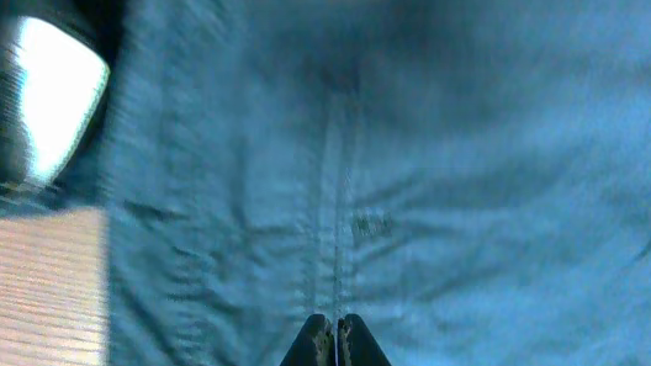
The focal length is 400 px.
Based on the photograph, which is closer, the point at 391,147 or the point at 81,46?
the point at 81,46

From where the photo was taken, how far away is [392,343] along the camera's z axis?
0.212 metres

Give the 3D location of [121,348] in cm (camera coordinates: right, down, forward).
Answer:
(-11.2, 9.0, 21.8)

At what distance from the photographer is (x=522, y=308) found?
8.39 inches

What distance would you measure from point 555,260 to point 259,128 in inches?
6.88

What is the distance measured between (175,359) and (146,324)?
0.082 feet

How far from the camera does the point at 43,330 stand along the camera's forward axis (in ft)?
0.709

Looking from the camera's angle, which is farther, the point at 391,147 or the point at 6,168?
the point at 391,147

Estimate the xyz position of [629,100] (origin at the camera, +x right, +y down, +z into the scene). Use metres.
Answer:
(0.164, -0.045, 0.210)

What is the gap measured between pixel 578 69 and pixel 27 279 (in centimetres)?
31.3

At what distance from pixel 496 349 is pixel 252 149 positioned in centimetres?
17.0

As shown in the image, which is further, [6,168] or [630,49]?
[630,49]

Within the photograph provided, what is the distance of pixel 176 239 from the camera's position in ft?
0.704

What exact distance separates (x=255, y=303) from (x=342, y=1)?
165mm

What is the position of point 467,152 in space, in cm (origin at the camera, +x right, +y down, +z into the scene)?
(7.6, -1.6, 21.1)

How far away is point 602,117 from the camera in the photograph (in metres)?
0.211

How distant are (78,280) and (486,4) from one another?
0.261 meters

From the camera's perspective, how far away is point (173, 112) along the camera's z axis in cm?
21.1

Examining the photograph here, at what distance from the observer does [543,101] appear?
0.688 ft

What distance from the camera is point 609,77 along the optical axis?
0.686 ft

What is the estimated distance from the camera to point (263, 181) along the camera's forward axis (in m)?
0.210
